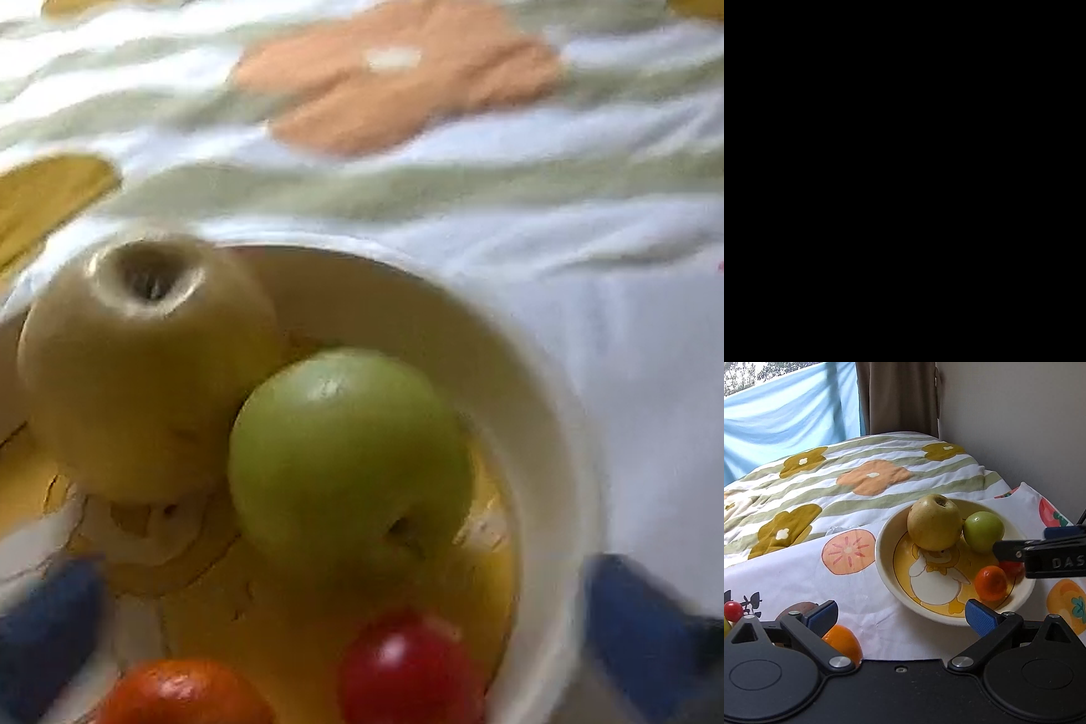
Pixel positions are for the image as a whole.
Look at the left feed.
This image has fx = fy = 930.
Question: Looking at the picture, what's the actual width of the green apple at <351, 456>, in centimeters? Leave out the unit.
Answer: 5.5

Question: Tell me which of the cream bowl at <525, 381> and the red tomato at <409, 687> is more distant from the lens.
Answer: cream bowl

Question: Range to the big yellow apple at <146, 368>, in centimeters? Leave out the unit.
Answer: 21.6

